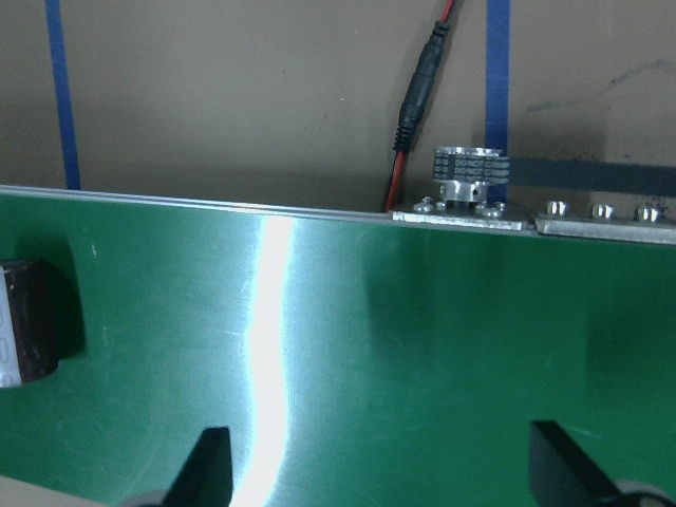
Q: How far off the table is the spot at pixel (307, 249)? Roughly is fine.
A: Its height is 7 cm.
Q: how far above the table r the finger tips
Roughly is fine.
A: I'd estimate 10 cm.
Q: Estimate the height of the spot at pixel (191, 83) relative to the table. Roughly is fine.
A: It's 0 cm up.
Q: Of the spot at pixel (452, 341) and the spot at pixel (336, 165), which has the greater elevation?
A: It's the spot at pixel (452, 341).
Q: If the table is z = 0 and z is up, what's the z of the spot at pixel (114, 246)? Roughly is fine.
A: Its height is 7 cm.
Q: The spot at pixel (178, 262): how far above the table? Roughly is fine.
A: Its height is 7 cm.
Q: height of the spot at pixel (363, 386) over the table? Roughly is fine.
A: It's 7 cm up.
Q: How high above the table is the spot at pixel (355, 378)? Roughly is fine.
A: Its height is 7 cm.
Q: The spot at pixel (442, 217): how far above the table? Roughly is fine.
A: It's 7 cm up.
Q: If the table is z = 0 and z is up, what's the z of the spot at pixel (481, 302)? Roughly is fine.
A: Its height is 7 cm.
